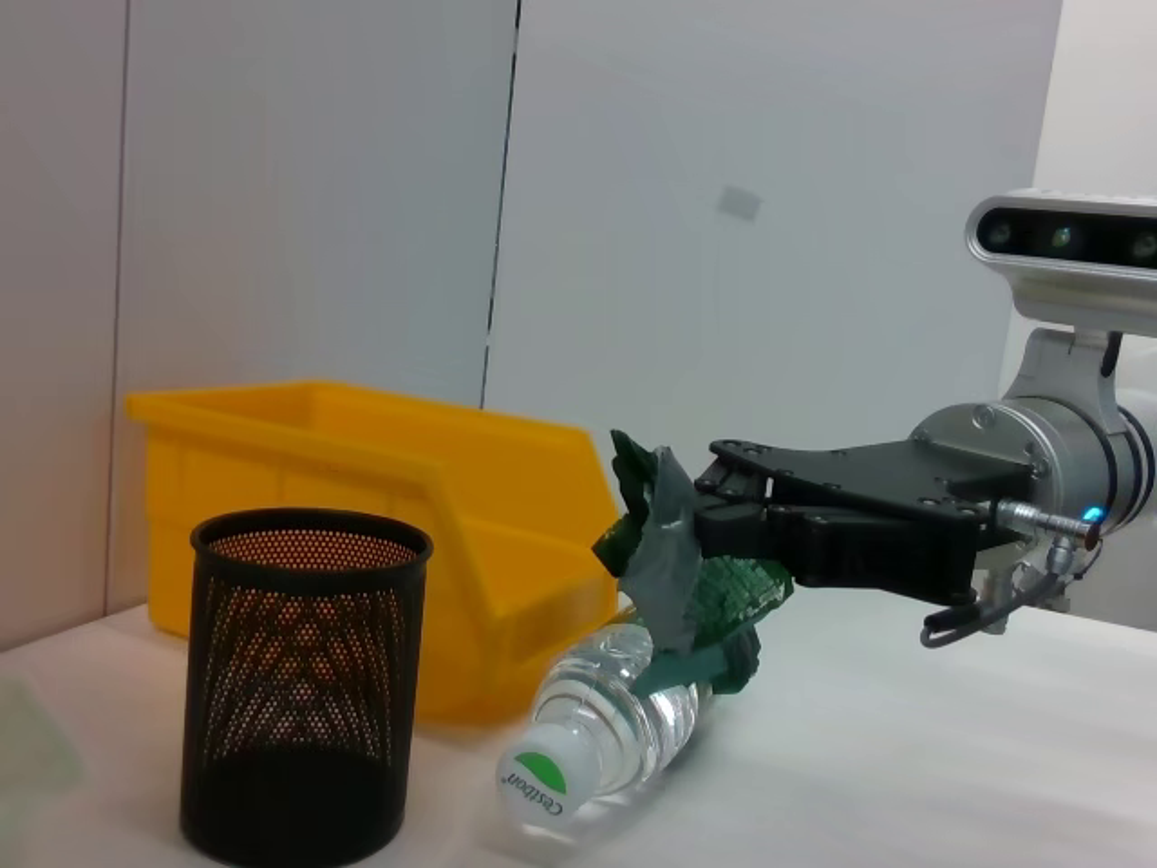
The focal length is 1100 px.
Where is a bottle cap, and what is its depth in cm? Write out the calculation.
Position in the image: (552, 769)
Endpoints: (511, 813), (586, 737)
Span in pixels = √((586 - 511)² + (813 - 737)²) = 107 px
Real span ≈ 3.6 cm
Depth = focal length · real span / span in pixels = 1100 · 3.6 / 107 = 37.0 cm
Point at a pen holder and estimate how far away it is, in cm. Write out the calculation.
Position in the image: (308, 595)
Endpoints: (188, 684), (415, 694)
Span in pixels = √((415 - 188)² + (694 - 684)²) = 227 px
Real span ≈ 7.6 cm
Depth = focal length · real span / span in pixels = 1100 · 7.6 / 227 = 36.8 cm
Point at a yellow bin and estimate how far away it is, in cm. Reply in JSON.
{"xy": [508, 492], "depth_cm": 59.1}
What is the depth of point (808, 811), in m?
0.450
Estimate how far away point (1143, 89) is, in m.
2.275
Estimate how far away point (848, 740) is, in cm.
52.2
